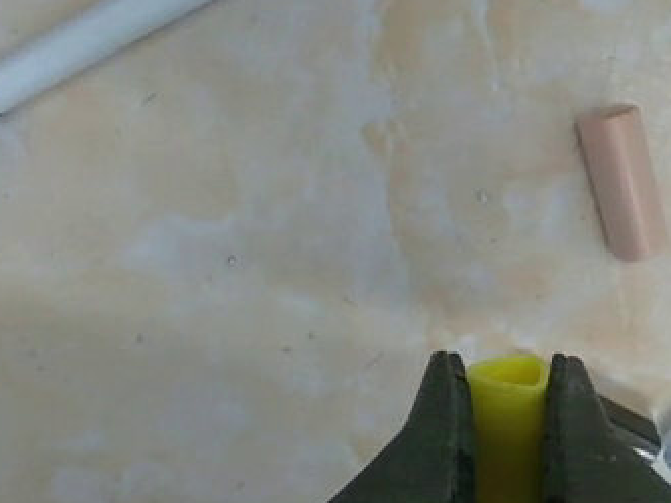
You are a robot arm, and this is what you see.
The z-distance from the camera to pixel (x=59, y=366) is 21.5 centimetres.
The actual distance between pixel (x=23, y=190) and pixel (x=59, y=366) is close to 4.1 centimetres.
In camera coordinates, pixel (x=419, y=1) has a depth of 17.8 centimetres.
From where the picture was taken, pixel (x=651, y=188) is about 17.2 centimetres away.
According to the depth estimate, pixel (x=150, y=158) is 19.8 centimetres from the camera.
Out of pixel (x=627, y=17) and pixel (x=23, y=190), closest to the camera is pixel (x=627, y=17).
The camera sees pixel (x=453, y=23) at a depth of 17.7 centimetres.
